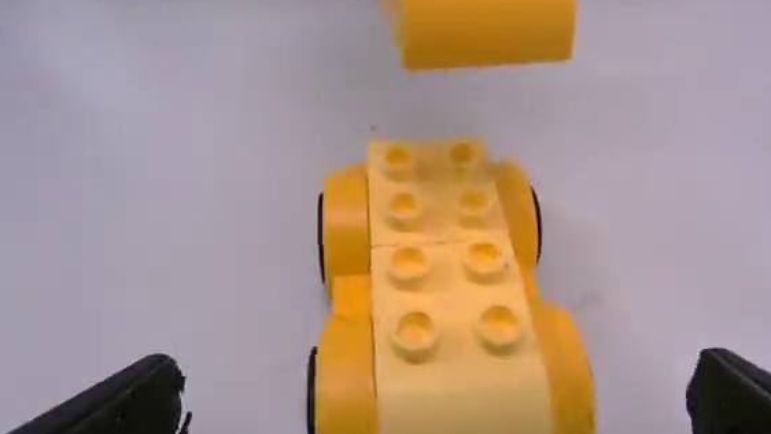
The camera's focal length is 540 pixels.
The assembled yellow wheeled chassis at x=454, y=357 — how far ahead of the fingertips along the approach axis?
6 millimetres
